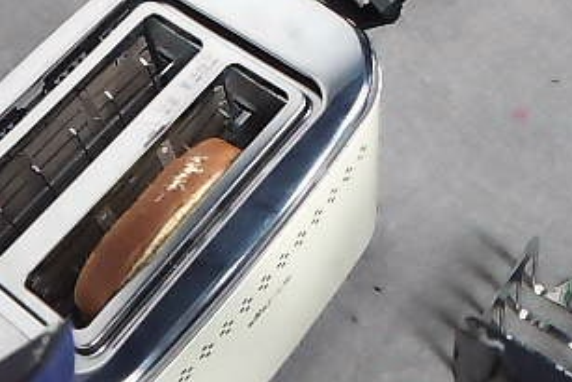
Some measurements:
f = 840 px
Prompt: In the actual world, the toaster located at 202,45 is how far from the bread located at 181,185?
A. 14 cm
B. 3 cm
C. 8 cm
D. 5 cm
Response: C. 8 cm

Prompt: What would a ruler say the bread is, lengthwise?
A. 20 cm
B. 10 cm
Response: B. 10 cm

